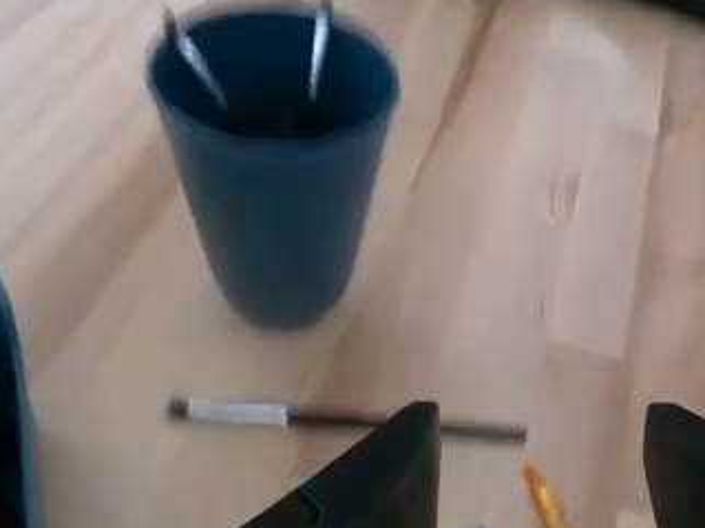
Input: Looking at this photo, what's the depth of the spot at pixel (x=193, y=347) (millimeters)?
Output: 341 mm
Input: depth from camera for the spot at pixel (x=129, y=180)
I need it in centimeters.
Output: 40.8 cm
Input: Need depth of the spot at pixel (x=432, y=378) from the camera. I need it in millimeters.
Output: 336 mm
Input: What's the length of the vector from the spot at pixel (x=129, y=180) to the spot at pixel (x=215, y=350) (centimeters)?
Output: 12.0 cm
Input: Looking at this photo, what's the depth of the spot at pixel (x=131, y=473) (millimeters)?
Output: 300 mm
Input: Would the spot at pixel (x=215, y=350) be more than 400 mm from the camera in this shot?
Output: no
